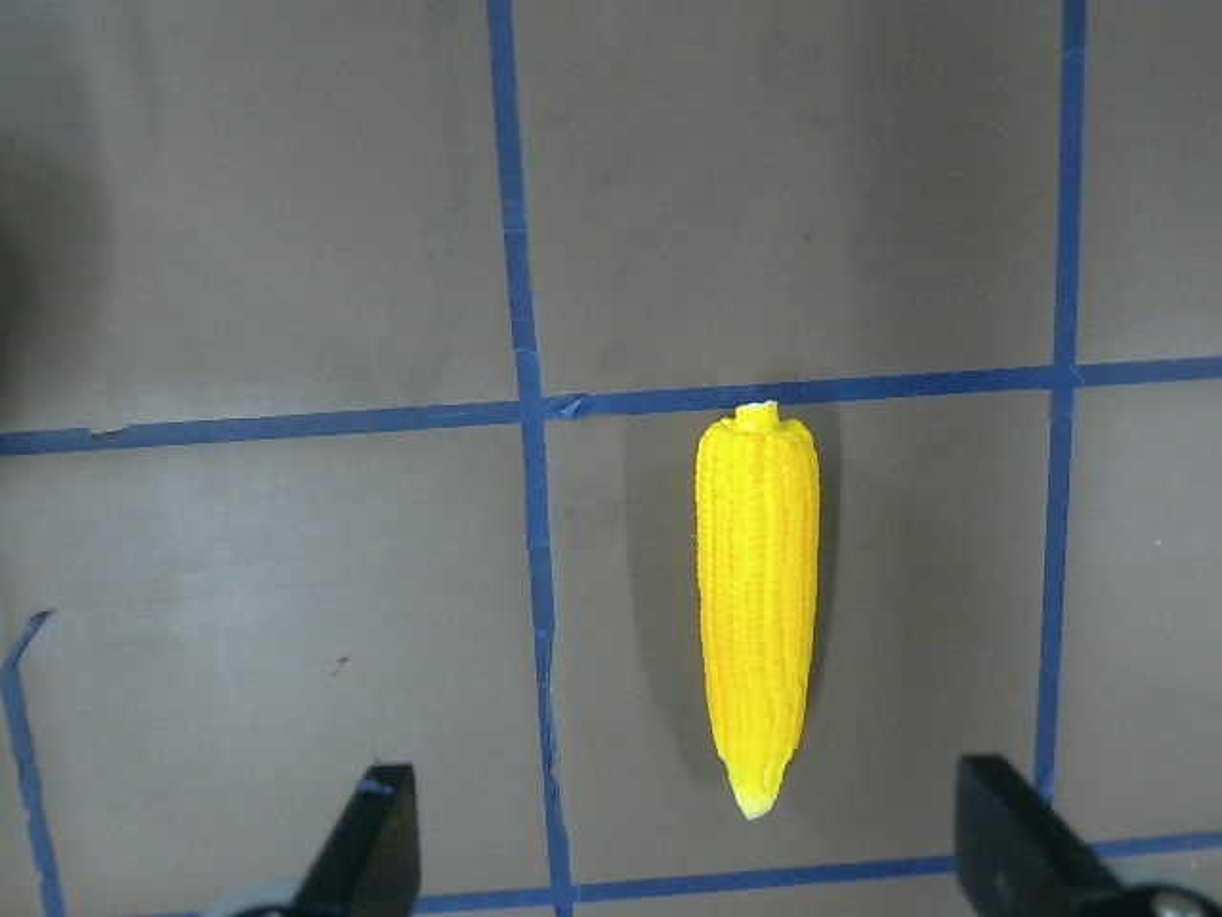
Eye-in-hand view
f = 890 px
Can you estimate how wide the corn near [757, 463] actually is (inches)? 2 in
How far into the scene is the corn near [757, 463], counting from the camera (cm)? 35 cm
